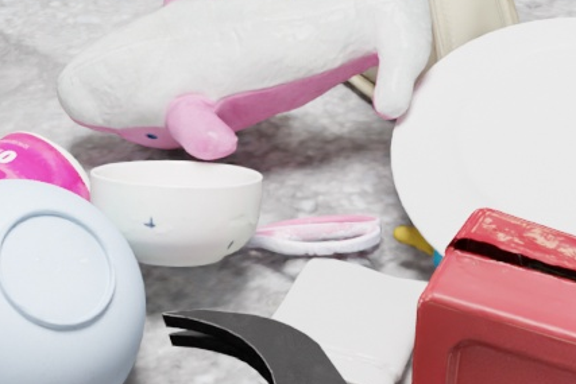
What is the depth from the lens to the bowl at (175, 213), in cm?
75.1
